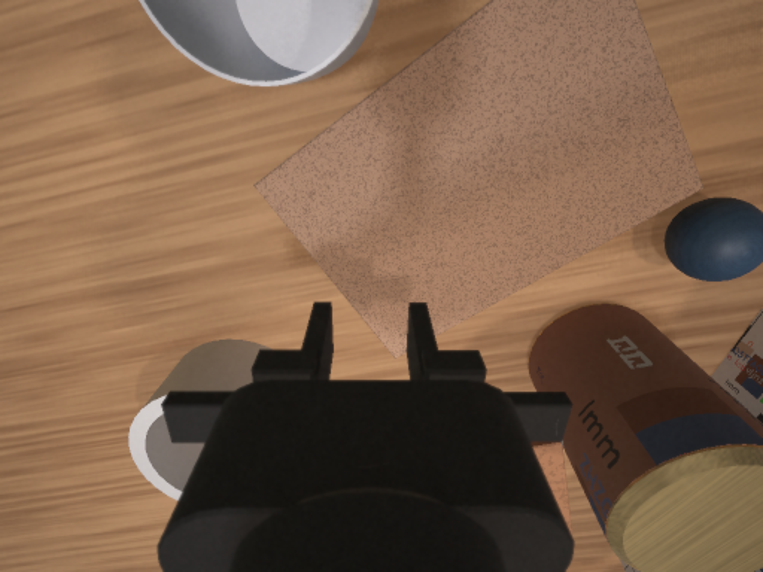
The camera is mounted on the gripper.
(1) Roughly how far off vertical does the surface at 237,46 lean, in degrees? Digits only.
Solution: 6
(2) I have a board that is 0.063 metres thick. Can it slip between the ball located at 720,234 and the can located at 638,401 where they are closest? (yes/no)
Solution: no
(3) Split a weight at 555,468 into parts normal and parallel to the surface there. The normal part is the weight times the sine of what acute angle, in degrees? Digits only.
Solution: 90
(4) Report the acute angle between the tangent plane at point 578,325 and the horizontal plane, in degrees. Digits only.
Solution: 90
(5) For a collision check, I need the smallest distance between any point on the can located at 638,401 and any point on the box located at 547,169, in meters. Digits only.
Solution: 0.042
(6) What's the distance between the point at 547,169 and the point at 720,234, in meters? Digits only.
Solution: 0.082
